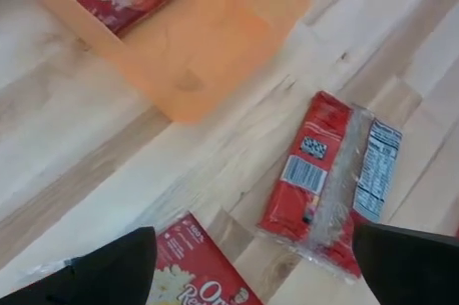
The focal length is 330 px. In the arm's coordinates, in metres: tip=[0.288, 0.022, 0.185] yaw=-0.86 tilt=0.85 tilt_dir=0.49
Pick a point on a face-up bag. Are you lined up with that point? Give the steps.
Face-up bag: pixel (202, 304)
Going straight down, the gripper lands at: (186, 303)
Offset right in the image: about 0.014 m
Offset up in the image: about 0.000 m
Image right, in the arm's axes = (cos(yaw), sin(yaw)) = (cos(-0.86), sin(-0.86)) = (0.652, -0.758)
Image up, in the arm's axes = (-sin(yaw), cos(yaw)) = (0.758, 0.652)
Move = offset right * image right + offset up * image up = 0.014 * (0.652, -0.758) + 0.000 * (0.758, 0.652) = (0.009, -0.011) m
New position = tip + move = (0.288, 0.022) + (0.009, -0.011) = (0.297, 0.011) m
Distance to move = sqrt(0.009^2 + (-0.011)^2) = 0.014 m
Lined up (within 0.02 m)? 0.014 < 0.02, so yes
